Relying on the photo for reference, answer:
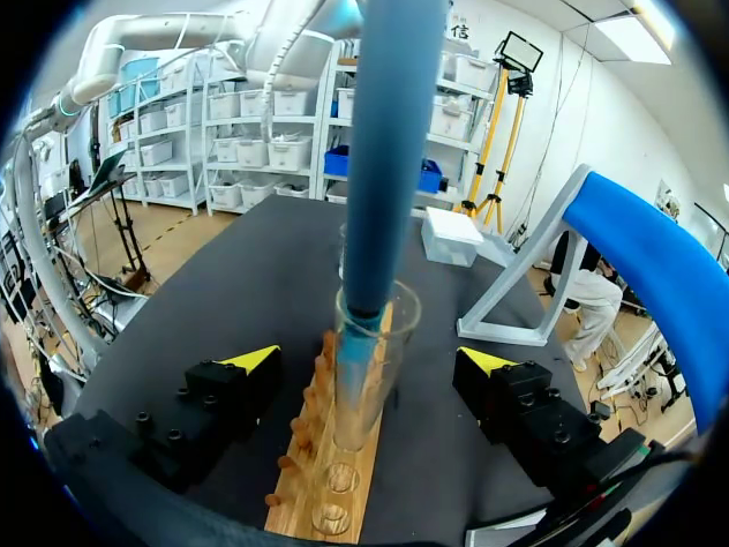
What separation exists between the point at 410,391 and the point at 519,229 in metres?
2.485

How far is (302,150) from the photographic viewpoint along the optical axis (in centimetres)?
160.7

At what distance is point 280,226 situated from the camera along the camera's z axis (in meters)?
0.505

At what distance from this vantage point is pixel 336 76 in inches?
51.63

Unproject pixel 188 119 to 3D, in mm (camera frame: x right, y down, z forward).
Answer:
(-1621, -1375, 1438)

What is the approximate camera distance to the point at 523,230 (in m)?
2.078

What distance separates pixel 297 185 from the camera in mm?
2036

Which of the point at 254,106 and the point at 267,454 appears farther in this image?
the point at 254,106

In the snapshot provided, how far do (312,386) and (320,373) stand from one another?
0.016 meters

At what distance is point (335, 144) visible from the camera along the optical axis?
6.412 ft

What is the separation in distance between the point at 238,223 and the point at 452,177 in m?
2.065

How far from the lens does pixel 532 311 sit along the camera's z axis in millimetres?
376

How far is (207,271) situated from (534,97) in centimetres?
266.8

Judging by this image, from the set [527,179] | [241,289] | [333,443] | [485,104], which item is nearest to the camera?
[333,443]

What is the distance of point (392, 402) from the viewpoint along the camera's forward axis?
234 mm

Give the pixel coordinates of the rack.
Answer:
[325,481]

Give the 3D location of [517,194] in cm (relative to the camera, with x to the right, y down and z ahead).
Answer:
(152.1, -77.7, 198.8)

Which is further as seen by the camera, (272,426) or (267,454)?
(272,426)
